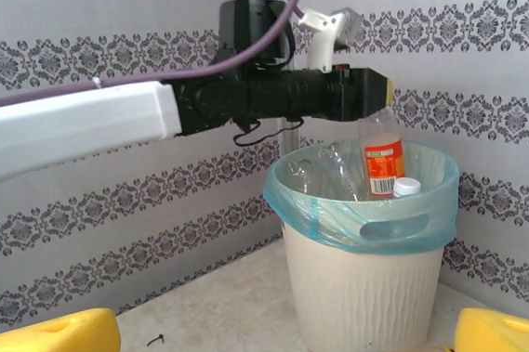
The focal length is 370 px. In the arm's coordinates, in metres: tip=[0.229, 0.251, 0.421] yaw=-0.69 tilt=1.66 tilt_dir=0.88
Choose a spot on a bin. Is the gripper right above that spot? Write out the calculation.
Bin: pixel (360, 297)
Spot straight below the gripper: below the image
Offset right in the image ≈ 0.079 m
Offset up in the image ≈ 0.325 m
Image right, in the arm's axes = (cos(yaw), sin(yaw)) = (cos(-0.69), sin(-0.69)) = (0.771, -0.637)
Image up, in the arm's axes = (-sin(yaw), cos(yaw)) = (0.637, 0.771)
Move = offset right × image right + offset up × image up = 0.079 × (0.771, -0.637) + 0.325 × (0.637, 0.771) = (0.268, 0.200) m
Target = tip + move = (0.229, 0.251) + (0.268, 0.200) = (0.497, 0.451) m
Length of the move = √(0.268² + 0.200²) = 0.334 m
Lined up (within 0.02 m)? 0.334 ≥ 0.02, so no
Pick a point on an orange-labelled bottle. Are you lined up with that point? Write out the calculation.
Orange-labelled bottle: pixel (383, 161)
Spot straight below the gripper: below the image
Offset right in the image ≈ 0.126 m
Offset up in the image ≈ 0.401 m
Image right, in the arm's axes = (cos(yaw), sin(yaw)) = (cos(-0.69), sin(-0.69)) = (0.771, -0.637)
Image up, in the arm's axes = (-sin(yaw), cos(yaw)) = (0.637, 0.771)
Move = offset right × image right + offset up × image up = 0.126 × (0.771, -0.637) + 0.401 × (0.637, 0.771) = (0.353, 0.229) m
Target = tip + move = (0.229, 0.251) + (0.353, 0.229) = (0.582, 0.480) m
Length of the move = √(0.353² + 0.229²) = 0.421 m
Lined up (within 0.02 m)? 0.421 ≥ 0.02, so no
